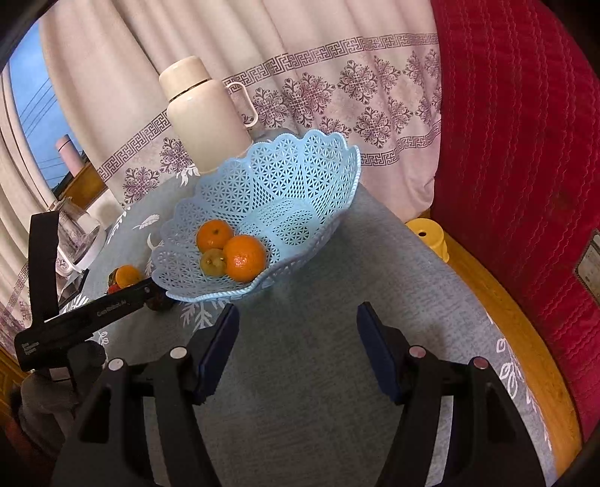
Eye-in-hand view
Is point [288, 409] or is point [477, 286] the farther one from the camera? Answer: Point [477, 286].
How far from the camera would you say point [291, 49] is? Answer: Roughly 0.490 m.
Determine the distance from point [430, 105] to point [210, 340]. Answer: Roughly 0.990 m.
